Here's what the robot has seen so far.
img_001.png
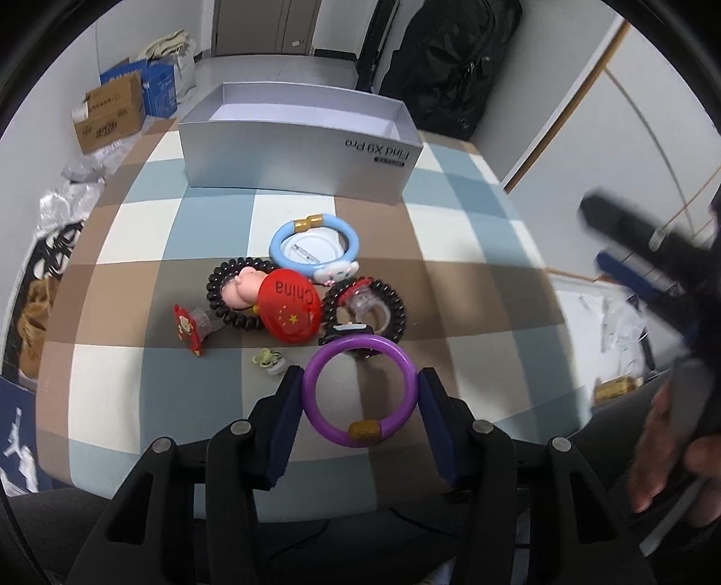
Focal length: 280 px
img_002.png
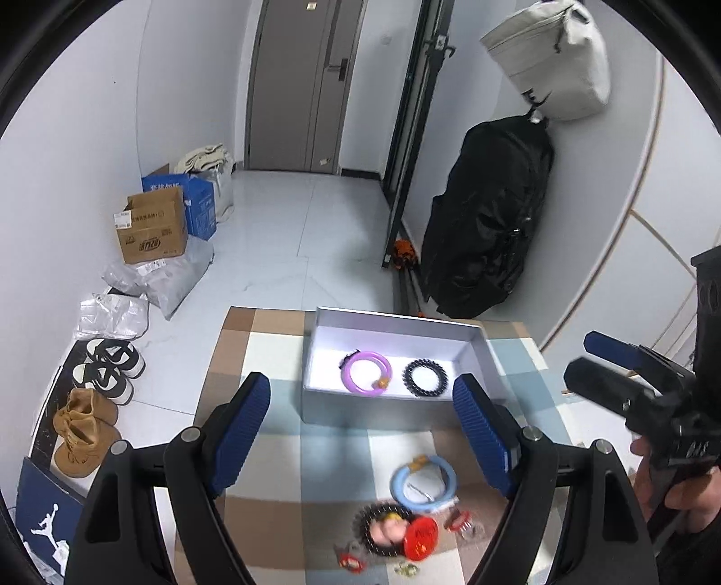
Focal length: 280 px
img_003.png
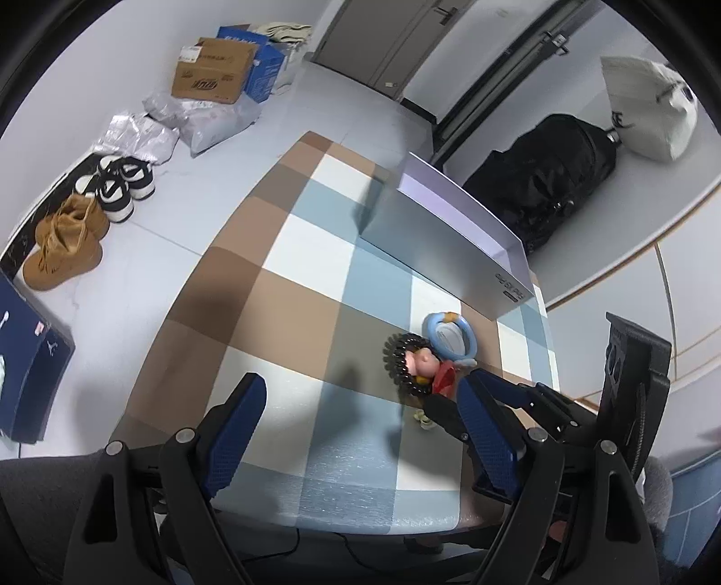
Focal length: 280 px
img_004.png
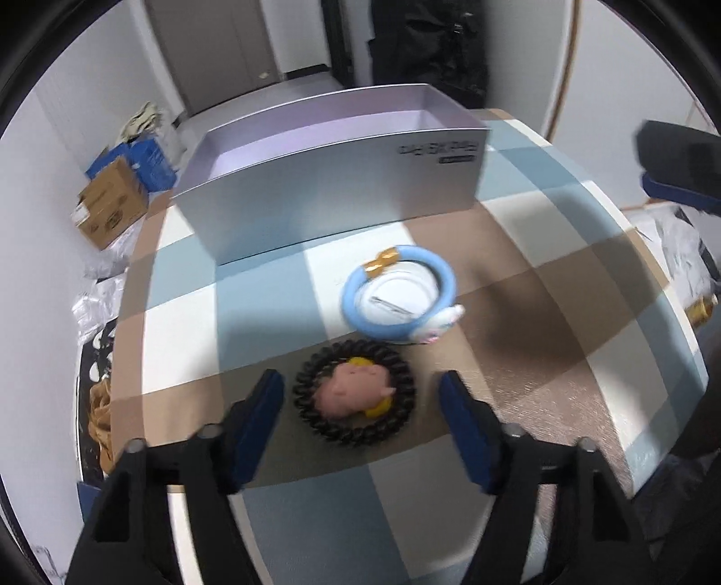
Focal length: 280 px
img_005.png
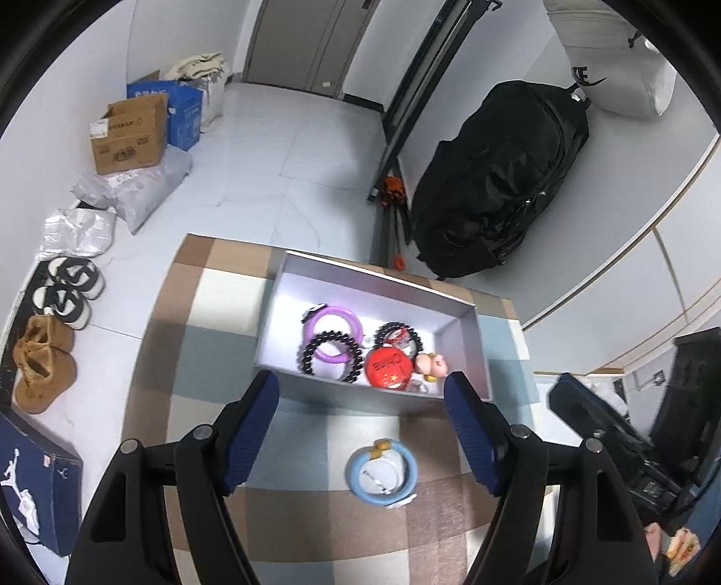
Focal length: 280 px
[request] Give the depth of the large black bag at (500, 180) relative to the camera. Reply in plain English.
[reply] 375 mm.
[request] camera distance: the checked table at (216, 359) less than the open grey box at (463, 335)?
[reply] yep
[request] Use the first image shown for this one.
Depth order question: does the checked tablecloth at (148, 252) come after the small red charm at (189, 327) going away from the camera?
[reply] yep
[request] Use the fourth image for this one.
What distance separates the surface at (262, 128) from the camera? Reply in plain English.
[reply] About 176 mm from the camera.
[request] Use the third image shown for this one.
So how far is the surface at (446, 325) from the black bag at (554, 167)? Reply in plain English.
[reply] roughly 455 mm
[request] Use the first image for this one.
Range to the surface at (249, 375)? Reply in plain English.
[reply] Depth: 138 mm.
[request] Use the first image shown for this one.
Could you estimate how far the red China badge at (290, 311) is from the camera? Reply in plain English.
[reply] I'd say 144 mm.
